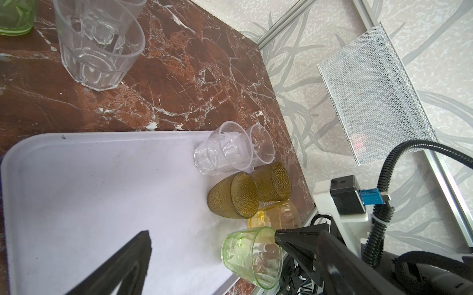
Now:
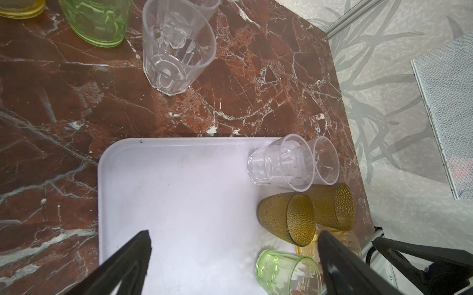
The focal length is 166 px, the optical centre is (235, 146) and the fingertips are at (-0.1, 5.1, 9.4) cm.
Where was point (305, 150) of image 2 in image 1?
[245, 137]
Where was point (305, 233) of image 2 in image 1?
[250, 206]
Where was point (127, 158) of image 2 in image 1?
[44, 156]
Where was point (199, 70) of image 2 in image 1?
[129, 61]
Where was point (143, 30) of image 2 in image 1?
[56, 17]
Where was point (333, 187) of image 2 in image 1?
[270, 165]
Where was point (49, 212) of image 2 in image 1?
out of view
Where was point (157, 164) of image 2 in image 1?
[87, 161]
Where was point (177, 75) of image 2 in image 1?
[106, 68]
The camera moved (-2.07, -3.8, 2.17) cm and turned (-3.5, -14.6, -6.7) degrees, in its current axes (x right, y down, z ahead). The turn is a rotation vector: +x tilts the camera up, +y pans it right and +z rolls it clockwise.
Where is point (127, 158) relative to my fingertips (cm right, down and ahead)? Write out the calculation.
Same point in image 1: (44, 156)
Lens distortion: small
With the camera's turn undone = (44, 156) rotated by (3.5, 14.6, 6.7) degrees = (122, 129)
Parallax in y = 129 - 158 = -29 px
Pixels from centre = 129 - 146 = -17 px
Depth = (focal length * move down - pixels from centre * move ahead) / parallax = (166 * (-3.8) - (-17) * 2.17) / (-29) = (-630.8 - (-36.89)) / (-29) = -593.91 / (-29) = 20.5 cm
Right of the camera: about -13.4 cm
Down from the camera: about 1.3 cm
Offset = (right, down, depth) - fingertips = (-13.4, 1.3, 20.5) - (-0.1, 5.1, 9.4) = (-13.3, -3.8, 11.1) cm
Would the fingertips close on that exact spot? no
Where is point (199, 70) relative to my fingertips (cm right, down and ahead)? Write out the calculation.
Same point in image 1: (129, 61)
Lens distortion: small
With the camera's turn undone = (129, 61) rotated by (3.5, 14.6, 6.7) degrees = (189, 49)
Parallax in y = 49 - 70 = -21 px
Pixels from centre = 49 - 146 = -97 px
Depth = (focal length * move down - pixels from centre * move ahead) / parallax = (166 * (-3.8) - (-97) * 2.17) / (-21) = (-630.8 - (-210.49)) / (-21) = -420.31 / (-21) = 20.0 cm
Right of the camera: about -4.3 cm
Down from the camera: about -8.6 cm
Offset = (right, down, depth) - fingertips = (-4.3, -8.6, 20.0) - (-0.1, 5.1, 9.4) = (-4.2, -13.7, 10.6) cm
Would the fingertips close on that exact spot? no
